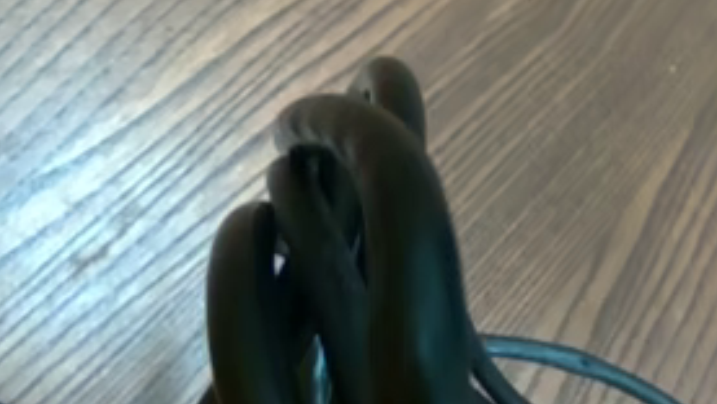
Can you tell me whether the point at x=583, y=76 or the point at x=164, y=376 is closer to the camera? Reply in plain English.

The point at x=164, y=376 is closest.

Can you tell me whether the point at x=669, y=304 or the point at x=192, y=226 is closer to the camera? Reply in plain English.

The point at x=192, y=226 is closest.

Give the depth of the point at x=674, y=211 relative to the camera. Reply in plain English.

Maybe 13.9 inches.

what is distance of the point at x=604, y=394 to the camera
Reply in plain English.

Close to 12.7 inches.

